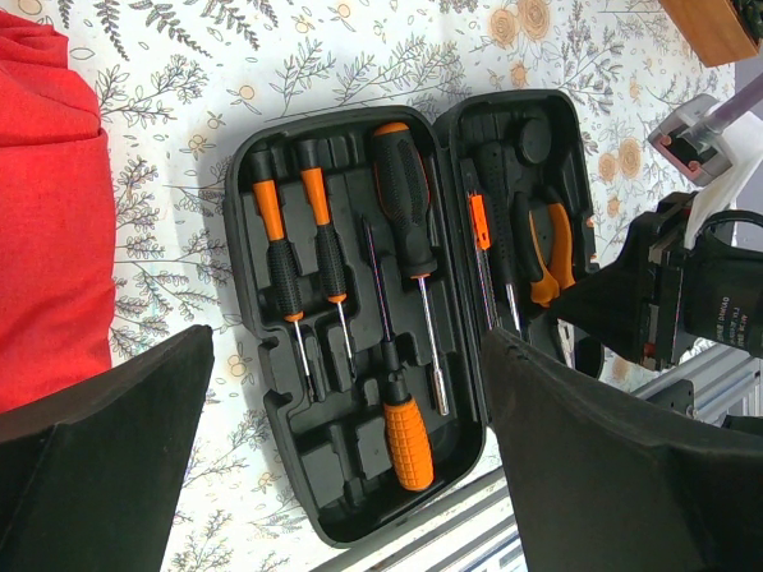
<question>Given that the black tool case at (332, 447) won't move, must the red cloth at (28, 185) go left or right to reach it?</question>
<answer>right</answer>
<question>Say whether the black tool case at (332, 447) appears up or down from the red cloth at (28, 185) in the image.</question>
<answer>down</answer>
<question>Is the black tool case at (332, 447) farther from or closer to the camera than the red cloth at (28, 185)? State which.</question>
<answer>farther</answer>
